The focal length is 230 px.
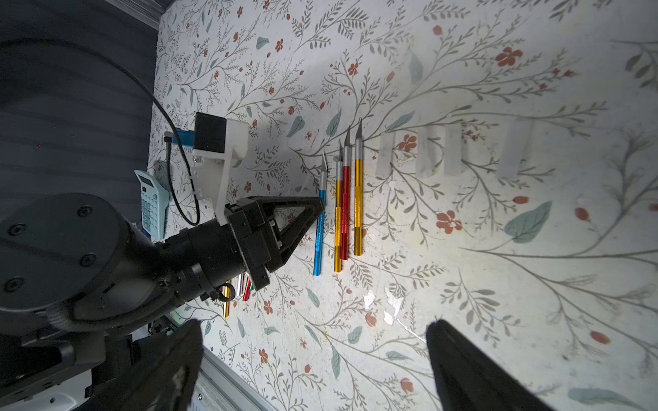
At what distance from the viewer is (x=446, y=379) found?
0.084m

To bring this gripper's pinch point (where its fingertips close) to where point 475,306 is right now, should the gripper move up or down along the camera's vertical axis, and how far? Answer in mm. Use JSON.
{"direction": "down", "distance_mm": 26}

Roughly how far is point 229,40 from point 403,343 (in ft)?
1.673

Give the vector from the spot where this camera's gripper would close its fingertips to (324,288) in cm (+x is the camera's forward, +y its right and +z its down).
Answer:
(17.1, 0.6, 4.2)

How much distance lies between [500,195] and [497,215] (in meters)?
0.014

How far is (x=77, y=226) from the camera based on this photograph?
0.126 metres

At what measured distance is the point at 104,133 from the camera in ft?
1.983

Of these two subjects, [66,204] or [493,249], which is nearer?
[66,204]

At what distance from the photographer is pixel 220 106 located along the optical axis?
1.408ft

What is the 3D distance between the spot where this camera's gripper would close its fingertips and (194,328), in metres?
0.050

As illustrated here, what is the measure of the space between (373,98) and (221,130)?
0.506 ft

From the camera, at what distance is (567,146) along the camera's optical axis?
0.506 feet

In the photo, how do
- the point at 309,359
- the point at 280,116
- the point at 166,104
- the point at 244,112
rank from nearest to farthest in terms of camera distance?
the point at 309,359, the point at 280,116, the point at 244,112, the point at 166,104

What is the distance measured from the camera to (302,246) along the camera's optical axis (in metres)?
0.289

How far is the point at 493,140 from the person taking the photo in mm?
179

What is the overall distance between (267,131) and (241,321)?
0.274 m

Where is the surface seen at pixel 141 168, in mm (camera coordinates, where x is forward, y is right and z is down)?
(666, -512, -89)

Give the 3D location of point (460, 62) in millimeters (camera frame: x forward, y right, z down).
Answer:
(195, 120, -110)

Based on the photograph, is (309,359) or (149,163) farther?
(149,163)

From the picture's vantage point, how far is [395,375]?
213mm

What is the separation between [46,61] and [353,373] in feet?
2.822

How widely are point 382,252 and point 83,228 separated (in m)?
0.219

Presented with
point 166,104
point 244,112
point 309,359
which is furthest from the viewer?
point 166,104

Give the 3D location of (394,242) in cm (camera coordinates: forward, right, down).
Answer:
(22.0, 7.3, 3.6)

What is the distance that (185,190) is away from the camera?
1.631 feet

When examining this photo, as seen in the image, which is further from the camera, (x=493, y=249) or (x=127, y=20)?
(x=127, y=20)

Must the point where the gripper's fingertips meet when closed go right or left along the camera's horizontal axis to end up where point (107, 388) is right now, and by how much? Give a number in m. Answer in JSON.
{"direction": "left", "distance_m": 0.058}
